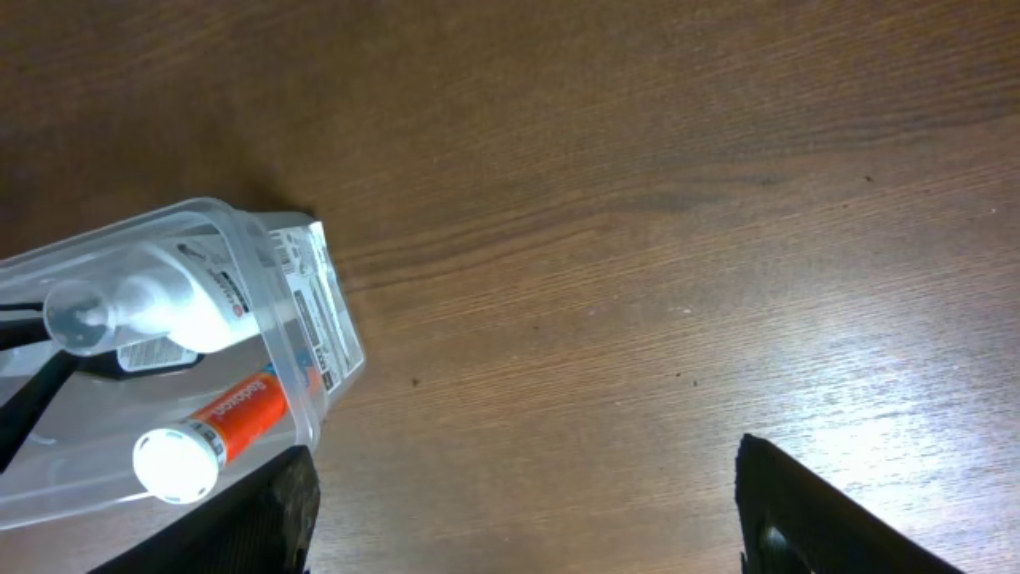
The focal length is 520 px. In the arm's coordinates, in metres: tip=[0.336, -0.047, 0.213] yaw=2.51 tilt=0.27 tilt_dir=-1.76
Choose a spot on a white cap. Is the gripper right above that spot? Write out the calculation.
White cap: at (176, 456)
Spot straight below the gripper: (551, 276)
Error right in the image ~ -0.140 m
Error up in the image ~ -0.051 m
Image right, in the arm's axes = (cos(yaw), sin(yaw)) = (cos(2.51), sin(2.51)) = (-0.807, 0.590)
Image up, in the arm's axes = (-sin(yaw), cos(yaw)) = (-0.590, -0.807)
Move = error right * image right + error up * image up = -0.140 * (-0.807, 0.590) + (-0.051) * (-0.590, -0.807) = (0.143, -0.041) m
New position = tip + move = (0.336, -0.047) + (0.143, -0.041) = (0.479, -0.088) m
Length of the move = sqrt(0.143**2 + (-0.041)**2) = 0.149 m
Lined up (within 0.02 m)? 0.149 >= 0.02, so no
